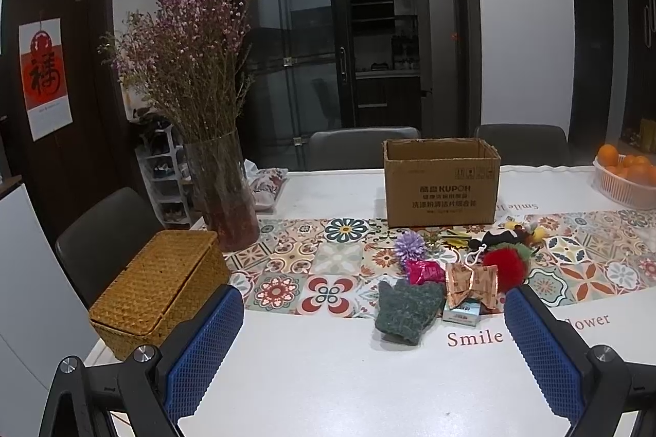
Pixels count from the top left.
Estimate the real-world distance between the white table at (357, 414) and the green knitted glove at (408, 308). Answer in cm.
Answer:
Going straight from the white table at (357, 414) to the green knitted glove at (408, 308) covers 16.1 cm.
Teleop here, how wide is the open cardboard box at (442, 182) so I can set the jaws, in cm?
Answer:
The span of the open cardboard box at (442, 182) from edge to edge is 23.1 cm.
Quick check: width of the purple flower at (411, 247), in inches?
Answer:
The physical width of the purple flower at (411, 247) comes out to 2.2 in.
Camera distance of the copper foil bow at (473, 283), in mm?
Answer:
The copper foil bow at (473, 283) has a depth from the camera of 416 mm.
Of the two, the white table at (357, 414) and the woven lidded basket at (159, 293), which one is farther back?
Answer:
Comparing the white table at (357, 414) with the woven lidded basket at (159, 293), the object at greater depth is the woven lidded basket.
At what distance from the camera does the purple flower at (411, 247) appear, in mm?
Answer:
The purple flower at (411, 247) has a depth from the camera of 533 mm.
